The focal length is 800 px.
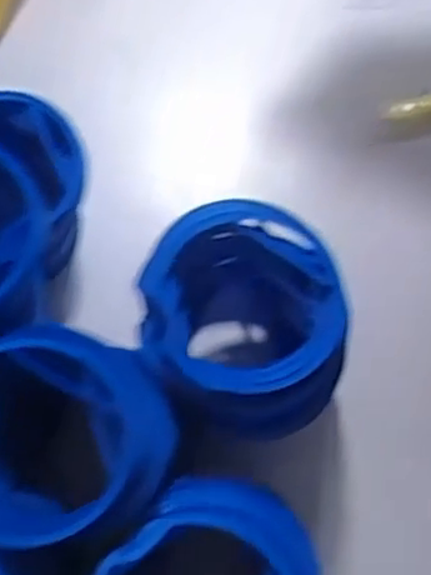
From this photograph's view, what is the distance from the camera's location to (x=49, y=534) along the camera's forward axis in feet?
1.08

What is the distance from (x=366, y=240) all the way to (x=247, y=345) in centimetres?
10.7

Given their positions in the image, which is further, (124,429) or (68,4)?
(68,4)

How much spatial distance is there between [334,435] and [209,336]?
9.8 cm

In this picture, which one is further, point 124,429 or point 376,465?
point 376,465

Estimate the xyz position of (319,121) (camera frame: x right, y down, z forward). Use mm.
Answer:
(71, -112, 574)

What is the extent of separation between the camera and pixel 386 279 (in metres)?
0.52

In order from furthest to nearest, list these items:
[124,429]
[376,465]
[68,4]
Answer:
[68,4], [376,465], [124,429]

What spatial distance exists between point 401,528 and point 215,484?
14.5 centimetres

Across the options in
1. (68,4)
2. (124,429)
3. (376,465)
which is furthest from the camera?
(68,4)

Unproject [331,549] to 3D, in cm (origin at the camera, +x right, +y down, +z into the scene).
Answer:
(6.9, 15.5, 46.2)

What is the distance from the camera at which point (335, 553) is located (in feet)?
1.51

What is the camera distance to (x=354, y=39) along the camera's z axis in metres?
0.60

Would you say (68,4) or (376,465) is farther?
(68,4)

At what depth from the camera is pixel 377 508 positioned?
469mm

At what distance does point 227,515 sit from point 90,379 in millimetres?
88

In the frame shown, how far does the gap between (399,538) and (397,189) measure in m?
0.23

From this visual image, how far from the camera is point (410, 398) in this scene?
1.601ft

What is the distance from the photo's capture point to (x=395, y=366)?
0.50 meters

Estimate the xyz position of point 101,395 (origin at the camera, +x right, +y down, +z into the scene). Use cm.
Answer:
(-5.1, 4.8, 35.1)

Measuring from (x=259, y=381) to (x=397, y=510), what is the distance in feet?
0.50

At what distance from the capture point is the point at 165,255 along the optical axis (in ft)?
1.34

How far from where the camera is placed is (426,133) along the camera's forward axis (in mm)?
558
